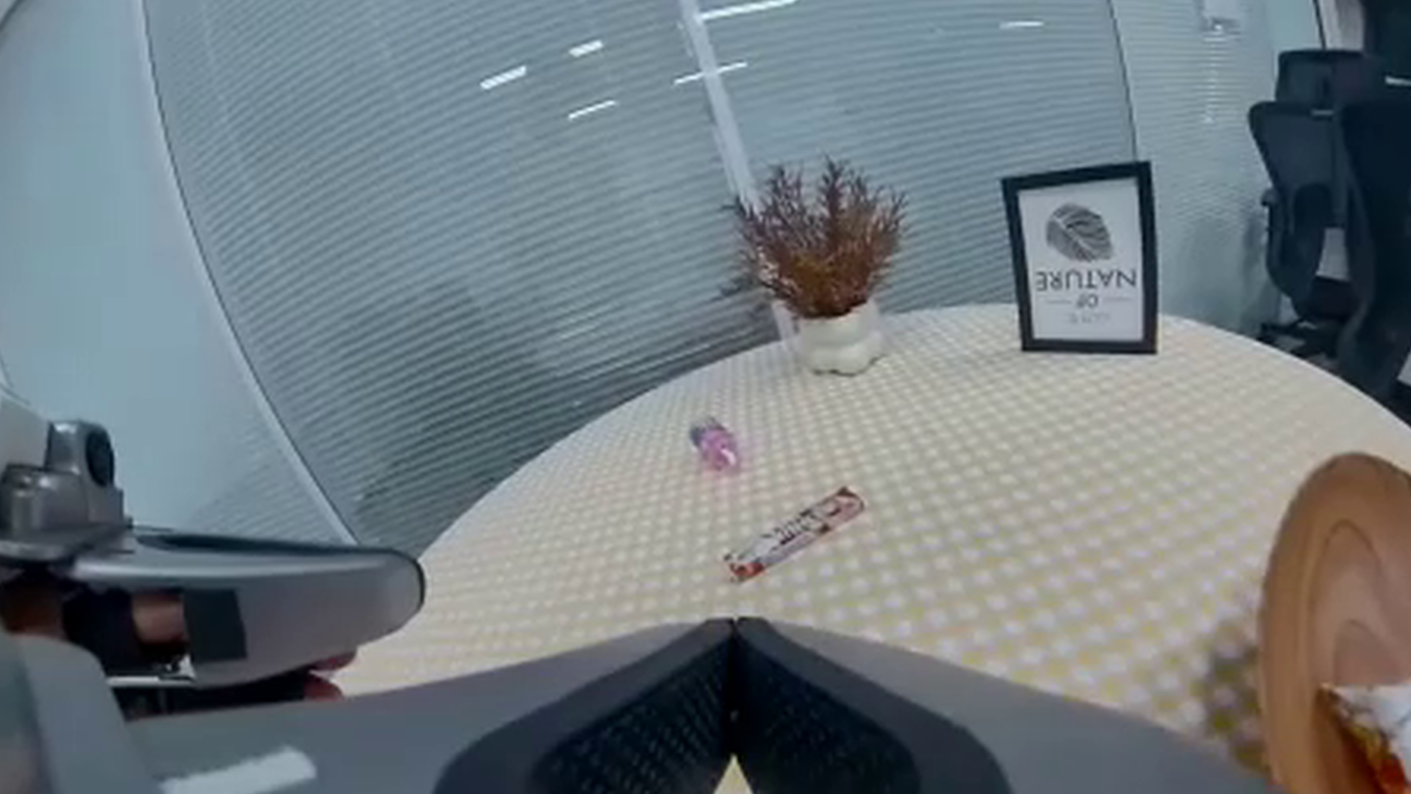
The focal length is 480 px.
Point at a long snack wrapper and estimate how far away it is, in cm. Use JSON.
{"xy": [795, 526], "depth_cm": 36.4}
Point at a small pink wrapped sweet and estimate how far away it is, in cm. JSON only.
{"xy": [716, 438], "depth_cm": 49.0}
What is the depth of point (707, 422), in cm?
50.8
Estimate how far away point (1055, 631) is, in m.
0.23
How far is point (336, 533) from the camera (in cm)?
86.6
